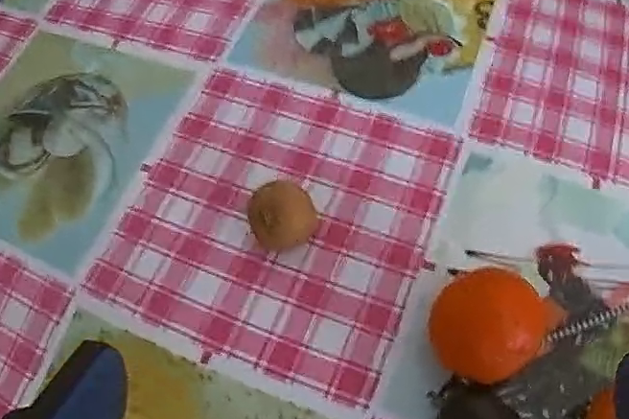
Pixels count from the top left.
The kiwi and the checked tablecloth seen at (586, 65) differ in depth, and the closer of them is the kiwi.
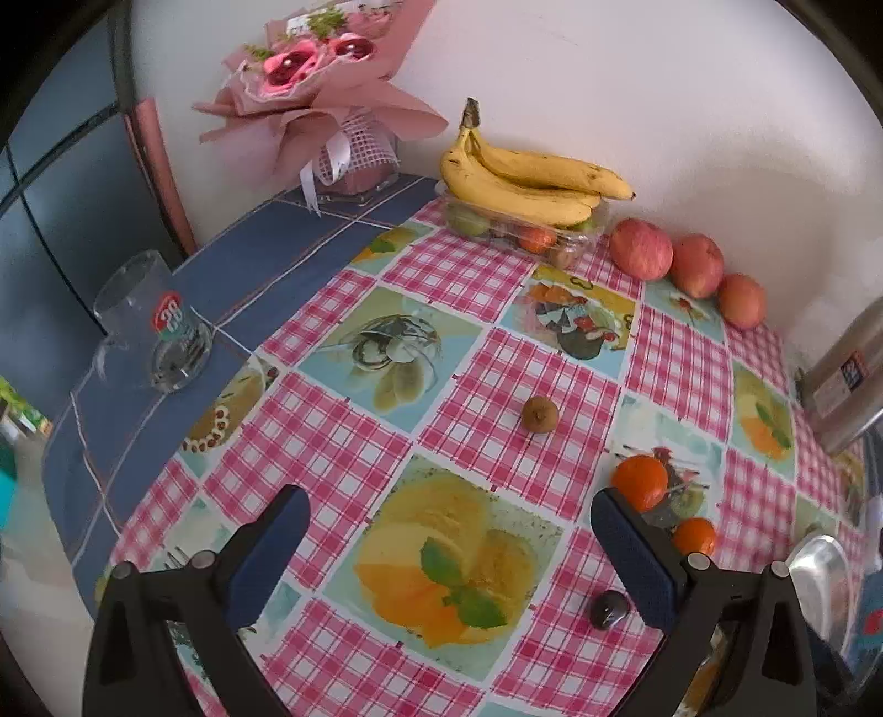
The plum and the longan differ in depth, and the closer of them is the plum.
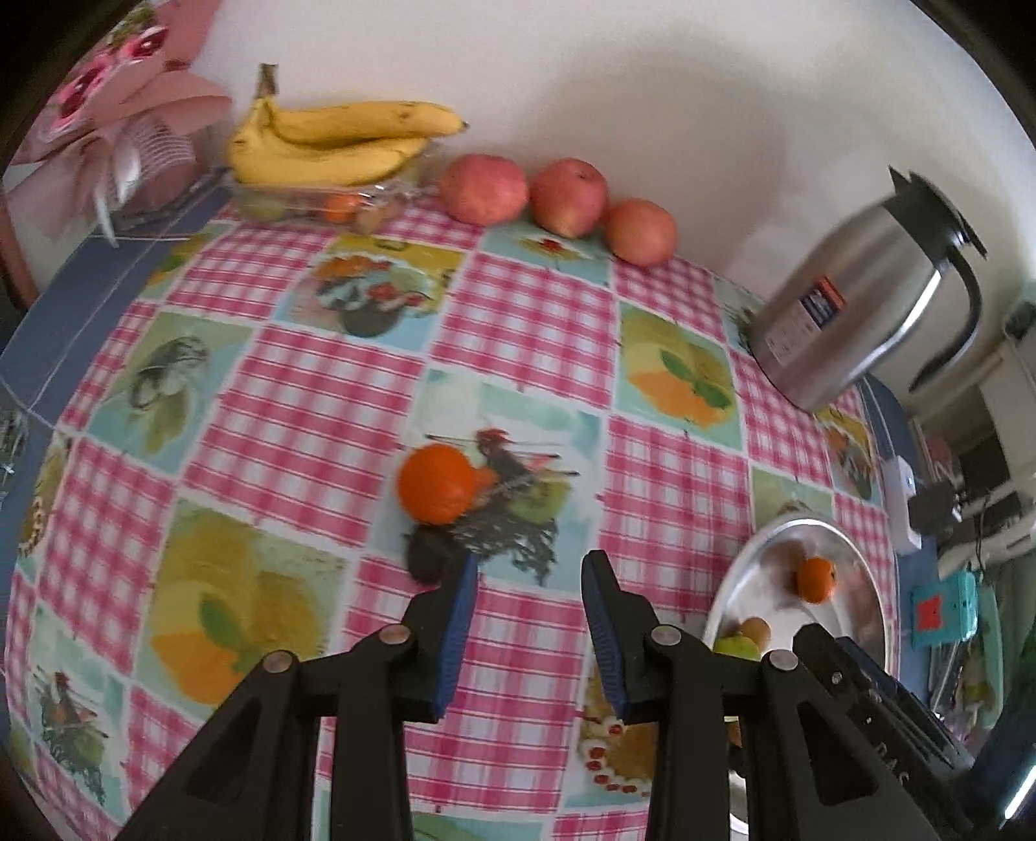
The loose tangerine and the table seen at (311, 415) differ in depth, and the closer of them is the loose tangerine.
